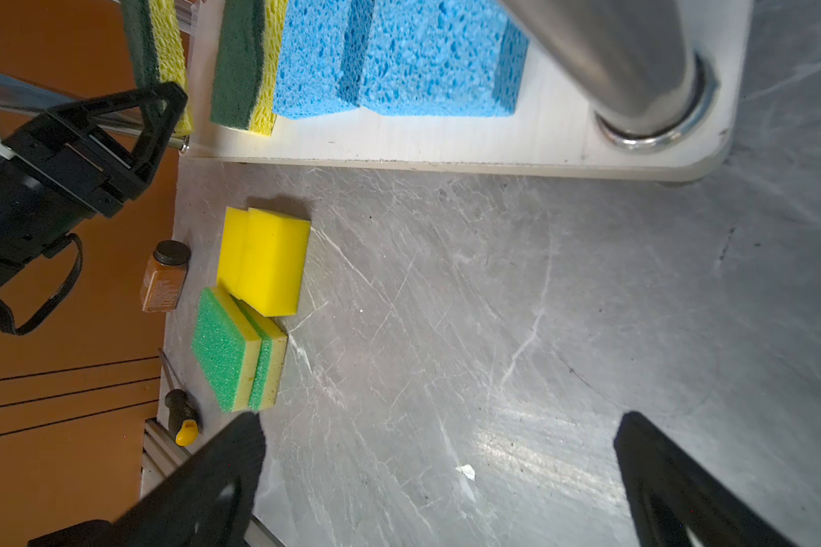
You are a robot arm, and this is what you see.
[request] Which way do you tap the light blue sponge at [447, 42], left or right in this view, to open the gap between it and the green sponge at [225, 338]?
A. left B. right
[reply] B. right
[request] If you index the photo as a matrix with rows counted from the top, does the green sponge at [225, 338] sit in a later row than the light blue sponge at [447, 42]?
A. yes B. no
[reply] A. yes
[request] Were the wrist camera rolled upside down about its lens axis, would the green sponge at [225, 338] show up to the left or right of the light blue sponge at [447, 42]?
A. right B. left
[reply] A. right
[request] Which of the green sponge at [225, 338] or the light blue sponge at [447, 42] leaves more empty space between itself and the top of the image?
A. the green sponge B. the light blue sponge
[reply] A. the green sponge
